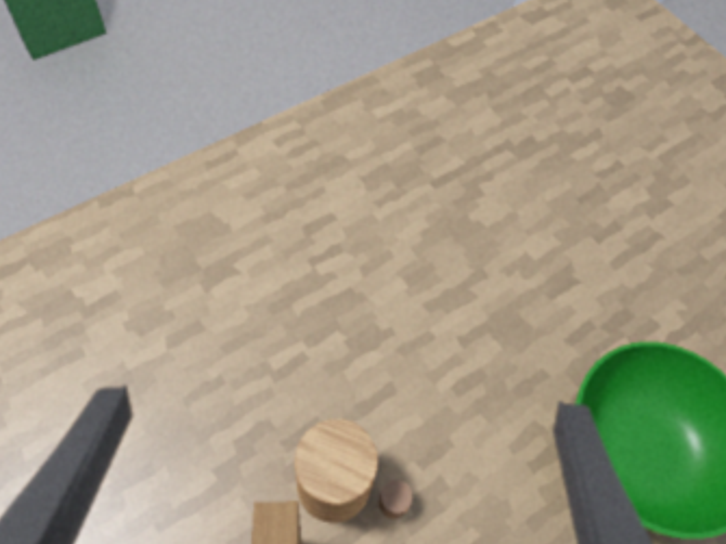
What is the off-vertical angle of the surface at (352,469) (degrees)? 90°.
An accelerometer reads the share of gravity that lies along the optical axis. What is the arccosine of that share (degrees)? 28°.
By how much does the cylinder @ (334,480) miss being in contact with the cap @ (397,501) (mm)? 7 mm.
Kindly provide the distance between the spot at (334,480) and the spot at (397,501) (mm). 56 mm.
